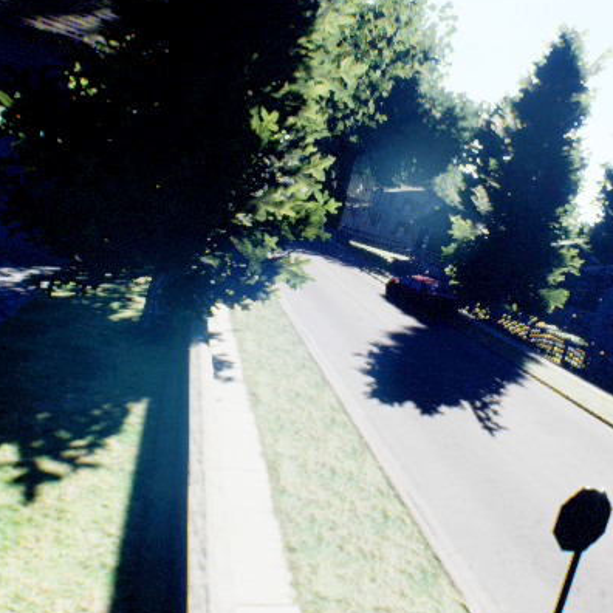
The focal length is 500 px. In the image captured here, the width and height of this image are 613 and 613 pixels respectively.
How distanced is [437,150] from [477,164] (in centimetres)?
497

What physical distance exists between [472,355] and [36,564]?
15.7m

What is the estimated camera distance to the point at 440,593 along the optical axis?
5.78m

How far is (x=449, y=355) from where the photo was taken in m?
17.2

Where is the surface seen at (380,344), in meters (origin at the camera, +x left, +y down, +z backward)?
(-2.48, 1.18, -16.17)

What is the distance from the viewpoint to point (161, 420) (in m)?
8.14

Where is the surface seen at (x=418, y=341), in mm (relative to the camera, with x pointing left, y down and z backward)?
(-4200, 1228, -18048)

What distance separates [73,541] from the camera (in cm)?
555

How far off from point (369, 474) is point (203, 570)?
399 centimetres

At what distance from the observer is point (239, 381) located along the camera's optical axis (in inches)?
400

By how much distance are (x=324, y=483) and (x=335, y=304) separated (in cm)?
1359

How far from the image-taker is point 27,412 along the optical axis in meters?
7.58

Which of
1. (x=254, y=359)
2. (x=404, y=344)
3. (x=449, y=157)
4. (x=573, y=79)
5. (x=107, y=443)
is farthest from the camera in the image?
(x=449, y=157)

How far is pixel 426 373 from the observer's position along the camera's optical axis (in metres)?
14.3

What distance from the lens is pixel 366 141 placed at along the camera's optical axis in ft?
168

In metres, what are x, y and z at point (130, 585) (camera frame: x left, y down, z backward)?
(1.58, 2.55, -5.18)

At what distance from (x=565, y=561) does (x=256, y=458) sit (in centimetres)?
464

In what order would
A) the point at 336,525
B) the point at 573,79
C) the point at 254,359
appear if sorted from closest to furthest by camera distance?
1. the point at 336,525
2. the point at 254,359
3. the point at 573,79

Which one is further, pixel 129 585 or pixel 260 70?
pixel 260 70

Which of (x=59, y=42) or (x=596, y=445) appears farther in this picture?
(x=59, y=42)

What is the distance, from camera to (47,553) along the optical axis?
5338 mm

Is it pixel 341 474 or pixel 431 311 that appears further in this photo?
pixel 431 311

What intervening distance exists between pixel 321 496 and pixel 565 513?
3932mm
